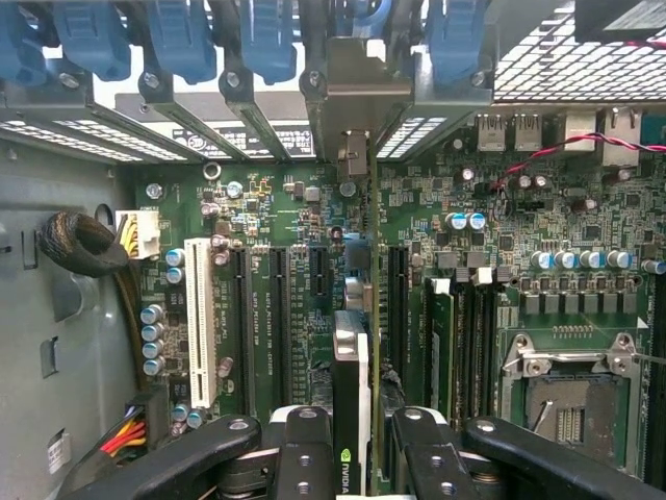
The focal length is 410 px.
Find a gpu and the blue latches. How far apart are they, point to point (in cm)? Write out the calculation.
Gpu: at (351, 400), depth ≈ 12.6 cm
Blue latches: at (178, 43), depth ≈ 8.8 cm
Difference across the image ≈ 9.9 cm
Depth difference = 12.6 − 8.8 = 3.8 cm
Straight-line distance = √(difference across the image² + depth difference²) = √(9.9² + 3.8²) = 10.6 cm
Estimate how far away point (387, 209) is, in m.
0.213
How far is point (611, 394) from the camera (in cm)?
22.1
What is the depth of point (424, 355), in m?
0.218
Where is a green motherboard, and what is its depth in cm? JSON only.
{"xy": [261, 208], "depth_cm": 21.3}
